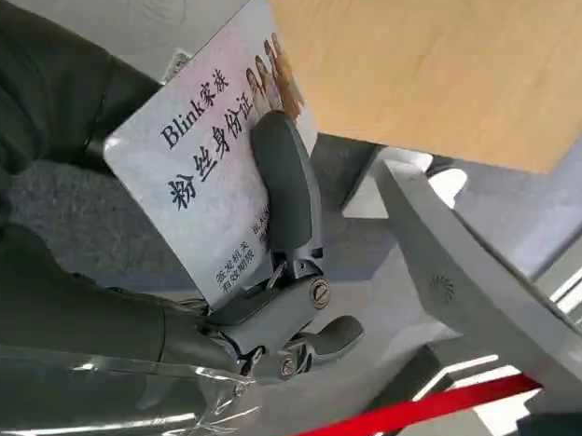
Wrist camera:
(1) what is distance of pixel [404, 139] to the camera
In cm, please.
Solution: 36.7 cm
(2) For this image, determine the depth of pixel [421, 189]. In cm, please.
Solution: 144.2 cm
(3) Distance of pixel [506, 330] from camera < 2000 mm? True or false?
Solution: true
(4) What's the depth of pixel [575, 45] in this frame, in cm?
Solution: 38.1 cm
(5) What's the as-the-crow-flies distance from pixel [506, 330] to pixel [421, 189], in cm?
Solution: 57.5 cm
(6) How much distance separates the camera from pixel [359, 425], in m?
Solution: 0.761 m
